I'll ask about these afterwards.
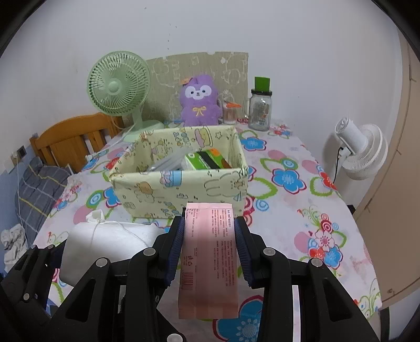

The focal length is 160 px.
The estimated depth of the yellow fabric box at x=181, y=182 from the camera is 19.6 centimetres.
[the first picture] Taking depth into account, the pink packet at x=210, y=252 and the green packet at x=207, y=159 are 16.9 centimetres apart.
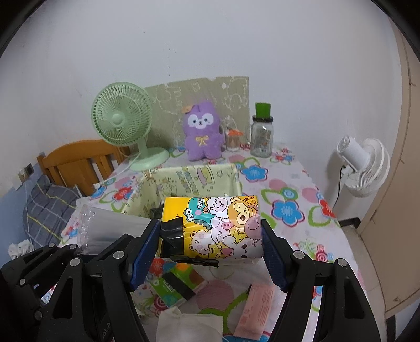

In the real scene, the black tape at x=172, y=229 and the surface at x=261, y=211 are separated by 27.4 centimetres, point to point.
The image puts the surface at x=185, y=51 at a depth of 46.2 centimetres.
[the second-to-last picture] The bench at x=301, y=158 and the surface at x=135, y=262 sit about 44.3 centimetres from each other.
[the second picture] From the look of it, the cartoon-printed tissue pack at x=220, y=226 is 10.8 centimetres from the camera.
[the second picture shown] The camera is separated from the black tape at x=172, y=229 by 11.0 centimetres.
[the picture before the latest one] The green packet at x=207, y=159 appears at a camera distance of 25.0 centimetres.
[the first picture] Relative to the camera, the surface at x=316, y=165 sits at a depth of 35.7 centimetres.
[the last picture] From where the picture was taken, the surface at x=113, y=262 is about 6.4 centimetres away.
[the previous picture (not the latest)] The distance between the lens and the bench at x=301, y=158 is 38.6 centimetres.
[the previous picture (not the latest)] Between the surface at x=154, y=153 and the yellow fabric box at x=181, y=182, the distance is 17.8 centimetres.
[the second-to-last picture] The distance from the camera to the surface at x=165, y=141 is 32.1 centimetres.
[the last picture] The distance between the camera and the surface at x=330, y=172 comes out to 70.5 centimetres.
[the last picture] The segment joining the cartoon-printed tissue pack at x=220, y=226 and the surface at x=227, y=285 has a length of 17.5 centimetres.
